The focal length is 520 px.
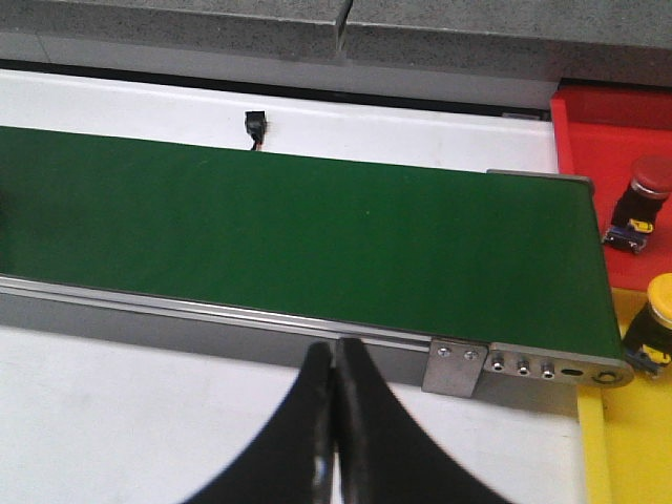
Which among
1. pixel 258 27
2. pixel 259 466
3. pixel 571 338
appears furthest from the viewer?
pixel 258 27

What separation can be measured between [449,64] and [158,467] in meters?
0.428

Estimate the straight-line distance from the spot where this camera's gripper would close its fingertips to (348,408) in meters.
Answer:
0.031

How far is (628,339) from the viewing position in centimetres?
35.1

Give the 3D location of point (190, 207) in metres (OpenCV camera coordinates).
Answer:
(-0.105, -0.024, 0.383)

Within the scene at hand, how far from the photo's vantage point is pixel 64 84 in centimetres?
61.3

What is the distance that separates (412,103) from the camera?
1.864 feet

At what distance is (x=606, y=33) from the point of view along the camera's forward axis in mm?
476

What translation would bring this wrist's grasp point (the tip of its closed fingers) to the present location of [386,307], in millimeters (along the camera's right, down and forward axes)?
(31, 10, 206)

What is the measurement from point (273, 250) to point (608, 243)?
279mm

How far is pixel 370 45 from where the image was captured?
510 mm

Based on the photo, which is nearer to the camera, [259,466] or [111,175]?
[259,466]

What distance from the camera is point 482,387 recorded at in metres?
0.358

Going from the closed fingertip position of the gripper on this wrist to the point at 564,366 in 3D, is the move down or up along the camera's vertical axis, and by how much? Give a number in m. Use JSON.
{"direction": "down", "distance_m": 0.042}

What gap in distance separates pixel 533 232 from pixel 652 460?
15.8 cm

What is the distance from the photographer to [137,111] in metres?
0.574

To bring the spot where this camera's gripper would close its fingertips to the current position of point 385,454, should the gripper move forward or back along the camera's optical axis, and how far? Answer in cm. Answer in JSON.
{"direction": "back", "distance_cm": 4.6}

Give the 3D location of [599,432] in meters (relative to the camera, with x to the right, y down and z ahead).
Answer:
(0.156, 0.113, 0.306)

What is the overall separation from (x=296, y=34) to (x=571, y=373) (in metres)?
0.393

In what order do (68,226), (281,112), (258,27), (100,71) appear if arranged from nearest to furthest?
(68,226) < (258,27) < (281,112) < (100,71)

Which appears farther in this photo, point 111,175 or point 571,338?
point 111,175

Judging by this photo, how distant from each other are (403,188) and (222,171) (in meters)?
0.142

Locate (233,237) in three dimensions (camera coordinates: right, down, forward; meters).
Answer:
(-0.070, -0.001, 0.363)

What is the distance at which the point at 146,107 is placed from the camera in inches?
22.78

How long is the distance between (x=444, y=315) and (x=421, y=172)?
0.417 ft

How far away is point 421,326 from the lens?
1.030 ft
